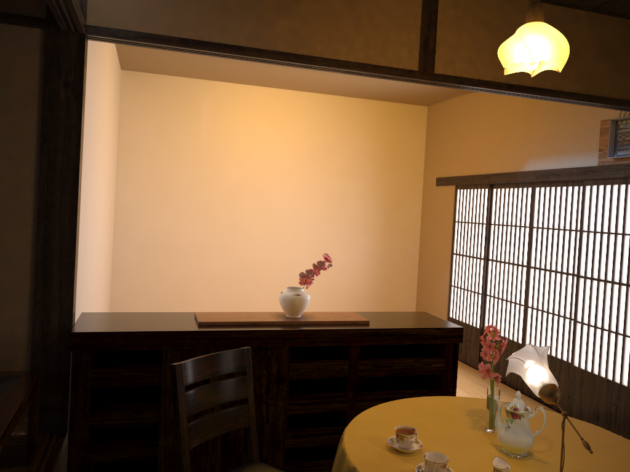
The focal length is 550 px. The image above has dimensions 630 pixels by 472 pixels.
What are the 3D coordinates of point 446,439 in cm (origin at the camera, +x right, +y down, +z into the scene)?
(56, 93, 231)

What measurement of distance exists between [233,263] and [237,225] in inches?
18.4

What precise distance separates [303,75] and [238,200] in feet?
5.46

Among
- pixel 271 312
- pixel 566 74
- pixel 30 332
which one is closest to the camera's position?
pixel 30 332

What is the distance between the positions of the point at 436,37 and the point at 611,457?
7.77ft

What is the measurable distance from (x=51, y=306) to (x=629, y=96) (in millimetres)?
3809

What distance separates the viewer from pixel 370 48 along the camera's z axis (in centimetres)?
316

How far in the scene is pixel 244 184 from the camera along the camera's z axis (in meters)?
6.53

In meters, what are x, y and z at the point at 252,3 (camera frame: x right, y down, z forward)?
(-0.34, -1.18, 2.95)

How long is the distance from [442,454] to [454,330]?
1.34 meters

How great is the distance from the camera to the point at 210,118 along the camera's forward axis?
20.9ft

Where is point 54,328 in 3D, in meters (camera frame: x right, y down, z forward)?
(-1.30, 0.54, 2.72)

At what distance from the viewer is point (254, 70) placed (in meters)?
5.77

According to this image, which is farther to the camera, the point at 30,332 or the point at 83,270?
the point at 83,270

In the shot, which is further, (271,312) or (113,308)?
(113,308)

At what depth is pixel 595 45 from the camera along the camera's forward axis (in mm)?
3619

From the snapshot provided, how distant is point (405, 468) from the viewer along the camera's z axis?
79.5 inches

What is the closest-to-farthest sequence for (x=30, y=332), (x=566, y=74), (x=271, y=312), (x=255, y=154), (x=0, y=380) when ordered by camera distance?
1. (x=0, y=380)
2. (x=30, y=332)
3. (x=271, y=312)
4. (x=566, y=74)
5. (x=255, y=154)

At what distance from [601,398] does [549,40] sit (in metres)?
2.77

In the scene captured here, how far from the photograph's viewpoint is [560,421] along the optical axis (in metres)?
2.58

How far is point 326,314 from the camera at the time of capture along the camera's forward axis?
11.0ft

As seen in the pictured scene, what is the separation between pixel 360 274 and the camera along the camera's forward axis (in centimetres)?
700

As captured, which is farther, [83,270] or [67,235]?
[83,270]
